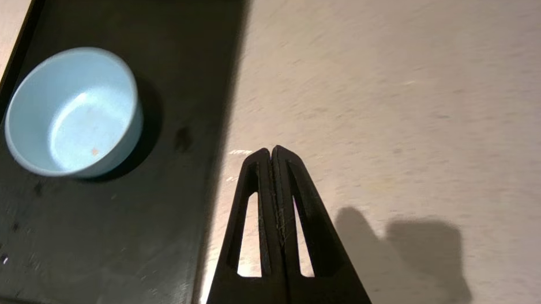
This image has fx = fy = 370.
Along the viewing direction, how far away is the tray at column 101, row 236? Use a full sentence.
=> The range from the camera to the tray at column 101, row 236 is 31.8 centimetres.
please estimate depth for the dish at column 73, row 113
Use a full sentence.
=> Looking through the camera, the dish at column 73, row 113 is about 36.9 centimetres away.
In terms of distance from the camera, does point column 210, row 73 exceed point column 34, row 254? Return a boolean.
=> True
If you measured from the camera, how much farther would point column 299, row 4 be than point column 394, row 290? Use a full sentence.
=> The distance from the camera to point column 299, row 4 exceeds that to point column 394, row 290 by 12.1 centimetres.
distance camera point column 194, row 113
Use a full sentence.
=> The distance between the lens and point column 194, row 113 is 36.5 centimetres.
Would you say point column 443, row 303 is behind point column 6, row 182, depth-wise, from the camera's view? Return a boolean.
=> False
